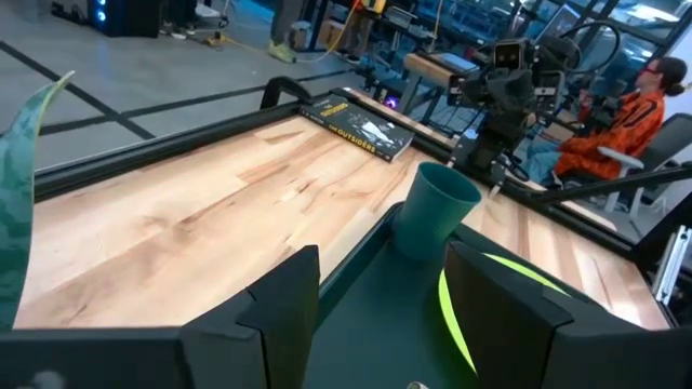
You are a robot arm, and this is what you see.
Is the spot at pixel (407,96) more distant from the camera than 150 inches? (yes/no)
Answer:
no
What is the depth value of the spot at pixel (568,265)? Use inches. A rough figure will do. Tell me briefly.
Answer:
Depth: 23 inches.
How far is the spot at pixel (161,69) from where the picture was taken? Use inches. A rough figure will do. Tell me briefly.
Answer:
Estimated at 105 inches.
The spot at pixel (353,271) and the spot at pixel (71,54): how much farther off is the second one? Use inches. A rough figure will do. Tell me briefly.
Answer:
About 78 inches.
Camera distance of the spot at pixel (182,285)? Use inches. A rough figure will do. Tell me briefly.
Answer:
I'd say 12 inches.
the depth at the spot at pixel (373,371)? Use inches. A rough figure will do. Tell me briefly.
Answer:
The spot at pixel (373,371) sits about 12 inches away.
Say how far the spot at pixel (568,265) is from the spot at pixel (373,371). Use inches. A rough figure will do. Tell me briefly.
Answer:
18 inches
